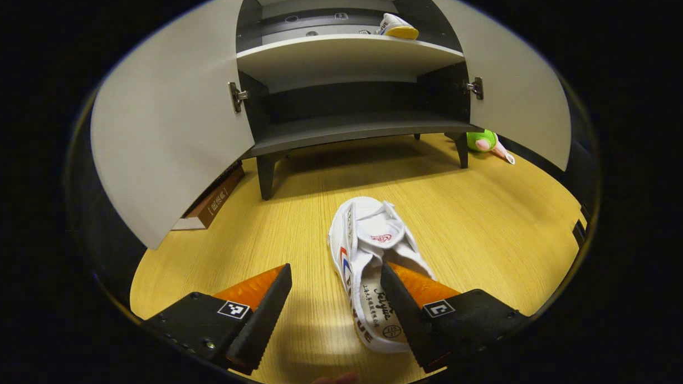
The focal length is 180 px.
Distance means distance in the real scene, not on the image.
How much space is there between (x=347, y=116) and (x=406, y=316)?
44.1cm

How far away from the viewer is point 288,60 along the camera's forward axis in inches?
8.78

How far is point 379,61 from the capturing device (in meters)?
0.28

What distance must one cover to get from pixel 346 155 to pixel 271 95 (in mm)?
291

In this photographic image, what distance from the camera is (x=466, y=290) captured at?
0.442 ft

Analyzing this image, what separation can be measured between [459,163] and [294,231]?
16.44 inches

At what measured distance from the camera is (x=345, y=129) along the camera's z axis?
0.28 metres

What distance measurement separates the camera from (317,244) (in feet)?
0.76

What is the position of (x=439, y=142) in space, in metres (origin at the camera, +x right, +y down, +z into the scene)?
(0.332, -0.191, 0.515)

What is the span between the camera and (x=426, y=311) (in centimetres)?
6.4

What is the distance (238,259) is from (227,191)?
0.23 meters

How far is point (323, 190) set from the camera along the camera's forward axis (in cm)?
34.7

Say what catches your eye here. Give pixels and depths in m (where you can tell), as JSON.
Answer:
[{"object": "shoe cabinet", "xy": [347, 56]}, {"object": "brown box", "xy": [213, 203], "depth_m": 0.311}, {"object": "white shoe", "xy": [369, 250], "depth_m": 0.146}]

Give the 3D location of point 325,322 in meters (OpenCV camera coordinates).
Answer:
(-0.017, 0.152, 0.135)

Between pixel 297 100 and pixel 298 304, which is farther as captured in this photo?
pixel 297 100

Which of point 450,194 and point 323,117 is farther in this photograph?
point 323,117

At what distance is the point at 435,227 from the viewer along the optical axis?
0.747ft

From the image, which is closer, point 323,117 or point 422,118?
point 422,118
